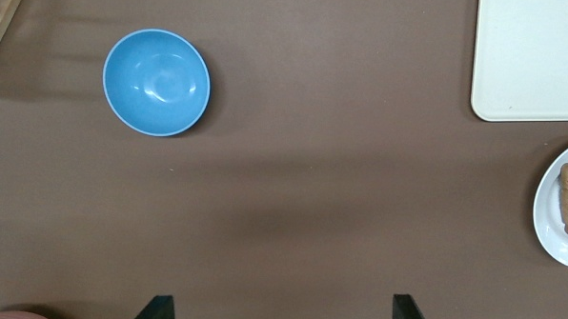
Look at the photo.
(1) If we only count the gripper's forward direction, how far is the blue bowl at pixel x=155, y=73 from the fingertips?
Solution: Roughly 35.3 cm ahead of the tips.
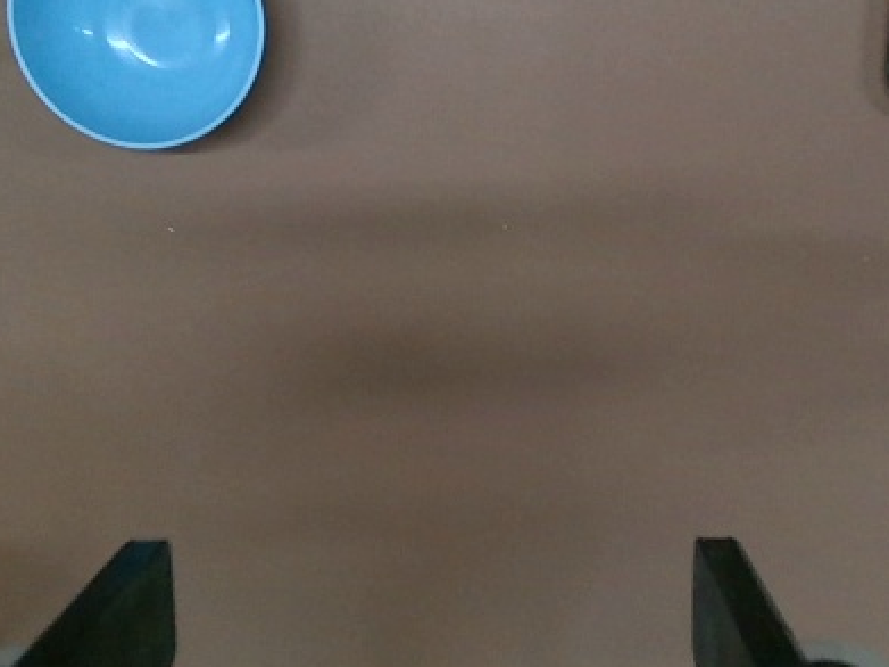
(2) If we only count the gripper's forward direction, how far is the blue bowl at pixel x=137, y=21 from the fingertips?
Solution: Roughly 35.4 cm ahead of the tips.
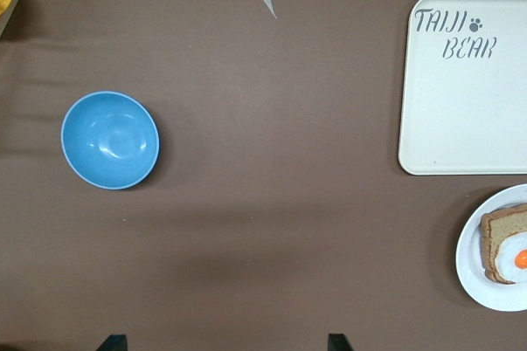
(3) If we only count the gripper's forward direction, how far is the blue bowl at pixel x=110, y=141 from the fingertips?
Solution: Roughly 35.7 cm ahead of the tips.
